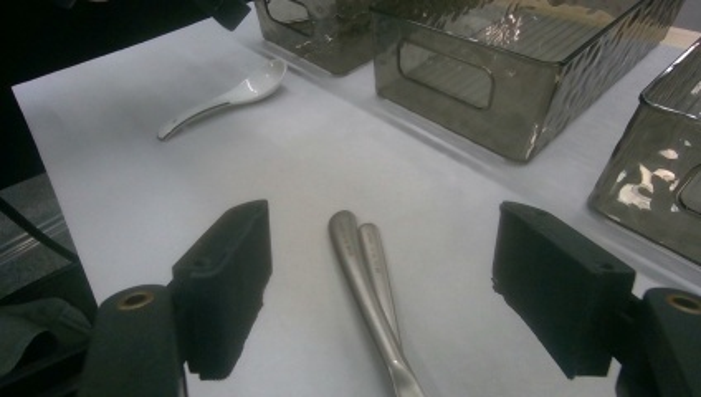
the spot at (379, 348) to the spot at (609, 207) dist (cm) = 15.7
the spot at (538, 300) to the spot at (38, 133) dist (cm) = 44.0
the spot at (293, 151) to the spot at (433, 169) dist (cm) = 11.1
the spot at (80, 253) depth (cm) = 23.9
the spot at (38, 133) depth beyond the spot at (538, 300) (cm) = 26.1
